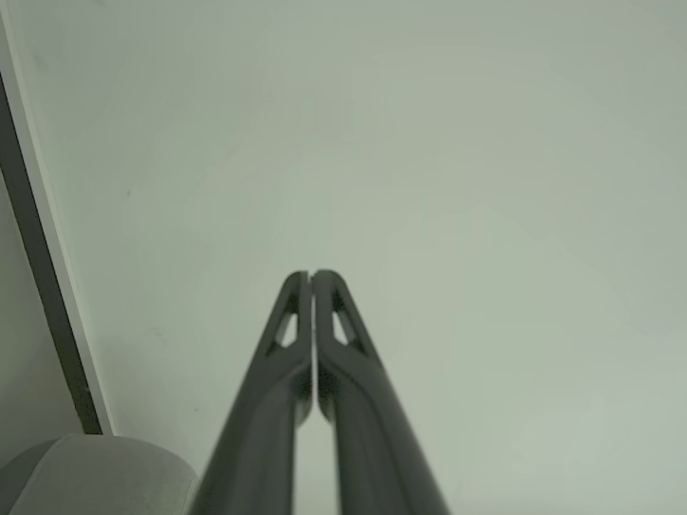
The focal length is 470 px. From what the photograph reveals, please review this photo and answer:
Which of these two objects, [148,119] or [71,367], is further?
[71,367]

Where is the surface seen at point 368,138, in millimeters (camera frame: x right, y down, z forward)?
(37, -177, 690)

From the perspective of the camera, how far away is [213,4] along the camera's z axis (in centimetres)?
59.0

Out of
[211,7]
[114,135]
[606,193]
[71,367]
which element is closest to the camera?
[211,7]

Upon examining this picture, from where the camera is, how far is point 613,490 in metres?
1.108

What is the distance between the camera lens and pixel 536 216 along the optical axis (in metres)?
0.763

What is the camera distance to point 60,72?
618mm

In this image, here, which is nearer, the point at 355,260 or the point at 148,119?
the point at 148,119

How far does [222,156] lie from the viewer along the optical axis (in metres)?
0.691

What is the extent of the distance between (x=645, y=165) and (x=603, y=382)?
443 mm

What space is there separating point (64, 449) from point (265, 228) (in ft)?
1.506

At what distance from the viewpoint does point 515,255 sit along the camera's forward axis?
0.797 meters

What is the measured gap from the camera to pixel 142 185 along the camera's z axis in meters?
0.707

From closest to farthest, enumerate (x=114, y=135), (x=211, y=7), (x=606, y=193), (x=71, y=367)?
1. (x=211, y=7)
2. (x=114, y=135)
3. (x=606, y=193)
4. (x=71, y=367)

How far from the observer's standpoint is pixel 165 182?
0.706 m

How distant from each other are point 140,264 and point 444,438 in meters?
0.717

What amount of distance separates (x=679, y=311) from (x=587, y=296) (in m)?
0.177

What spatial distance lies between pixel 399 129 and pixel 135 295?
0.538 metres

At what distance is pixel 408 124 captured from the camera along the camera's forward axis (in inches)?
26.91

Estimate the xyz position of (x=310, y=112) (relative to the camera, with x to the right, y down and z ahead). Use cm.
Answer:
(-4.7, -21.2, 66.8)

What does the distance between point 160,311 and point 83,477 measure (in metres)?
0.295

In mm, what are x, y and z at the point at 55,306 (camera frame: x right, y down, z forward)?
(-525, 91, 797)

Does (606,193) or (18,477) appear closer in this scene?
(18,477)
